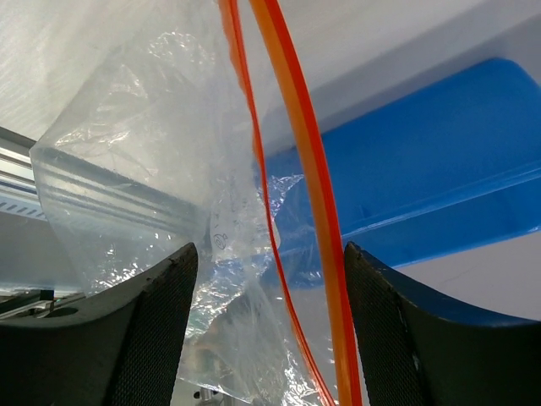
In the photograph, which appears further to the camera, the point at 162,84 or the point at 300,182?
the point at 300,182

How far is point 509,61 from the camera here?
291 mm

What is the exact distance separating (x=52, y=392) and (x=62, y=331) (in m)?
0.01

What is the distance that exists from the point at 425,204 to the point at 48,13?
0.29 m

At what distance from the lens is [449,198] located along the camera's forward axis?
25.8 cm

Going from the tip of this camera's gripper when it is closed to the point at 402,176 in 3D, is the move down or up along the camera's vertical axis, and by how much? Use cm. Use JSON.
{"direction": "up", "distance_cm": 3.9}

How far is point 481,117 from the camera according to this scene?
274 millimetres

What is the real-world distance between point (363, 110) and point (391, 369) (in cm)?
29.0

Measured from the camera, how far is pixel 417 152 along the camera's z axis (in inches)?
11.46

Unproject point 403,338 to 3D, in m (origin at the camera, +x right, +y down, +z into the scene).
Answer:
(0.033, 0.034, 0.080)

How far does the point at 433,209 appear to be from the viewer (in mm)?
265

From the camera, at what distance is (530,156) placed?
23.8cm

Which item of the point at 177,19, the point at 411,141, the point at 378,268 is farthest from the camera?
the point at 411,141

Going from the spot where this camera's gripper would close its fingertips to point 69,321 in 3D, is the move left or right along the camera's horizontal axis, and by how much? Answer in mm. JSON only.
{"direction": "left", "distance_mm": 34}

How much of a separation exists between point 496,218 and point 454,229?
0.192ft

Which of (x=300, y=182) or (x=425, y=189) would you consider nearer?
(x=425, y=189)

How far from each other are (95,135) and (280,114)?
0.565ft

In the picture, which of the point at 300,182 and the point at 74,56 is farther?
the point at 300,182

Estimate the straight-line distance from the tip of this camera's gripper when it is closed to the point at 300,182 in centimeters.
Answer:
21.1

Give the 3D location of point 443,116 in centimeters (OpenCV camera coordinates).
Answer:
(15.5, -7.6, 29.4)

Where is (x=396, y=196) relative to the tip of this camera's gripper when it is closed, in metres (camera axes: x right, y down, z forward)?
(0.109, -0.021, 0.131)

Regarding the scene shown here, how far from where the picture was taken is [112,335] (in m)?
0.07

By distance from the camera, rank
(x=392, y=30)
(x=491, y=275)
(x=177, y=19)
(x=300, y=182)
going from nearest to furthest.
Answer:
1. (x=177, y=19)
2. (x=392, y=30)
3. (x=300, y=182)
4. (x=491, y=275)

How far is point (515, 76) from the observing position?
0.918 ft

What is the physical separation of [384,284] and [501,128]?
240mm

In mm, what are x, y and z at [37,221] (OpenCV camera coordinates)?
(-314, 28, 436)

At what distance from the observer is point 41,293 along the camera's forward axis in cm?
76.1
